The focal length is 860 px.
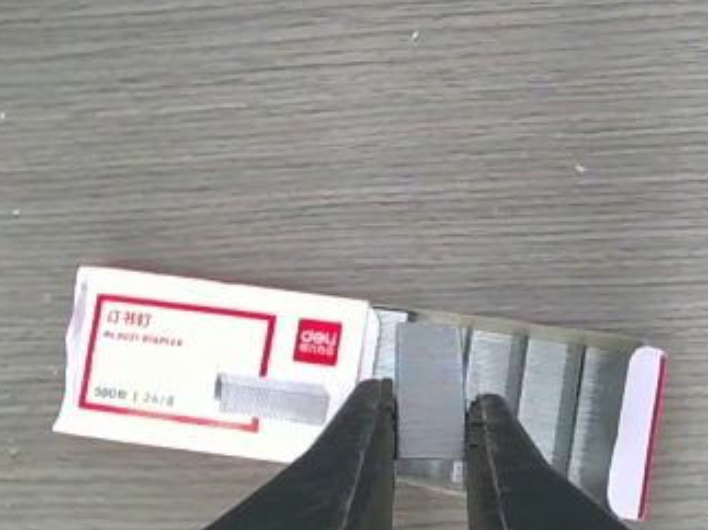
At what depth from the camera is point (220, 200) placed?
0.216m

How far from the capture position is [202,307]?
0.652ft

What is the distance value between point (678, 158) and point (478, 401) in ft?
0.318

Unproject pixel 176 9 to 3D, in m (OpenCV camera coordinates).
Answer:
(-0.045, -0.065, 0.228)

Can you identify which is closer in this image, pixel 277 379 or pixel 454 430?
pixel 454 430

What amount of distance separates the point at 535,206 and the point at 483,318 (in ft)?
0.098

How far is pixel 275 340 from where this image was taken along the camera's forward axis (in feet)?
0.638

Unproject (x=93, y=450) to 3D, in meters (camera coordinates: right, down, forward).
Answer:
(-0.061, 0.044, 0.208)

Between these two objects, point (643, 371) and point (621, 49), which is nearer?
point (643, 371)

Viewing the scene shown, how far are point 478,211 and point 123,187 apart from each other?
88mm

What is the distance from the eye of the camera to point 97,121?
0.738 feet

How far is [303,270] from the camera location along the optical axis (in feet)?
0.685

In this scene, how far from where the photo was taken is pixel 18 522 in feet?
0.682

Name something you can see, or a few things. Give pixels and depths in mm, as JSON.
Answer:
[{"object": "white-and-red staple box", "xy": [213, 362], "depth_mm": 196}]

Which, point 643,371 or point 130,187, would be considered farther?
point 130,187

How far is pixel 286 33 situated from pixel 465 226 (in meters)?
0.068

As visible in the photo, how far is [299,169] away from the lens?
214mm

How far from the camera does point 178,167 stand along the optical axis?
0.219 meters
